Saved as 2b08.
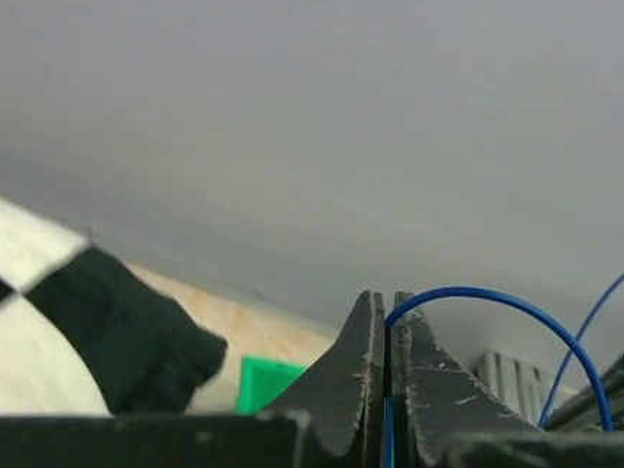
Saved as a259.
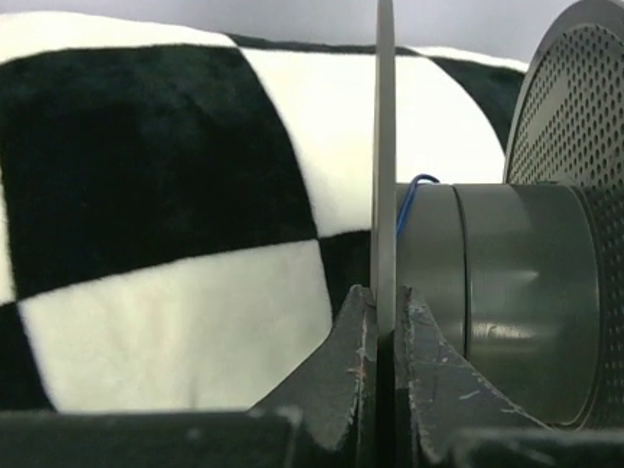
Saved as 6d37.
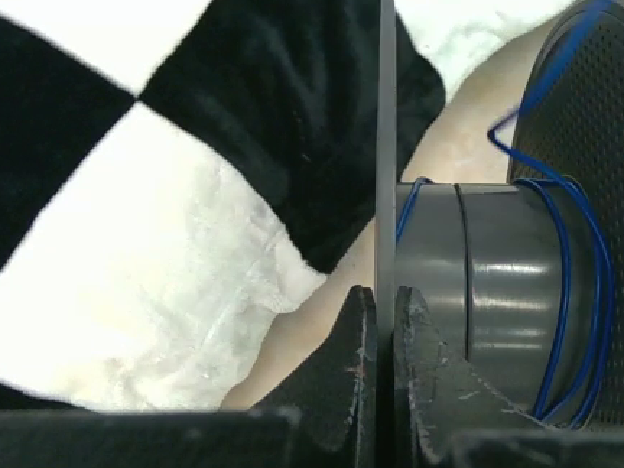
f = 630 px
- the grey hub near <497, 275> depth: 16.9 centimeters
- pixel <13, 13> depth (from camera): 34.9 centimeters
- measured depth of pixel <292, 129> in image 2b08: 67.0 centimeters
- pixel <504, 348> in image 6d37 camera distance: 16.8 centimeters
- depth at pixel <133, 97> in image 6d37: 32.4 centimeters
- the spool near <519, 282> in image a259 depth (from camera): 16.8 centimeters
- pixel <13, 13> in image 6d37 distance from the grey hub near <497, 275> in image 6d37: 30.4 centimeters
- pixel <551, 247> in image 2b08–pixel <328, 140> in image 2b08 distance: 28.8 centimeters
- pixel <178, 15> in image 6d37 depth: 32.9 centimeters
